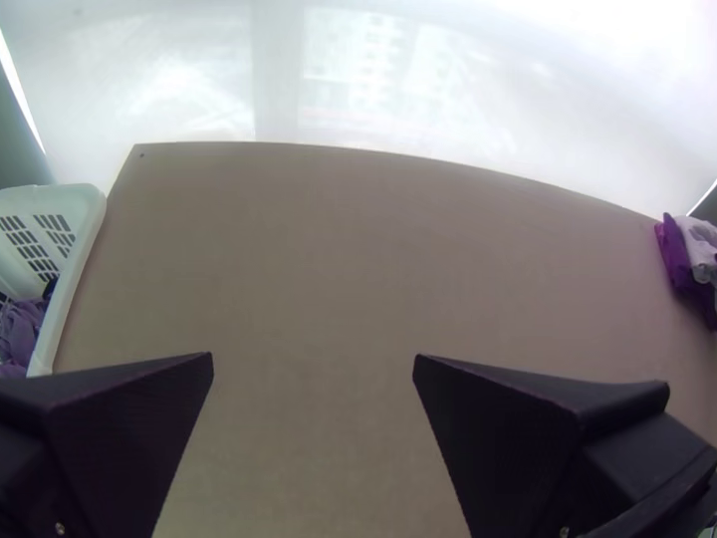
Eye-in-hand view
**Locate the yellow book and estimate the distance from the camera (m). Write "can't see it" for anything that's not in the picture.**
can't see it

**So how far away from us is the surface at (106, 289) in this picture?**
0.277 m

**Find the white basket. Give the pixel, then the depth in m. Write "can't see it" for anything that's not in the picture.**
(89, 213), 0.295 m

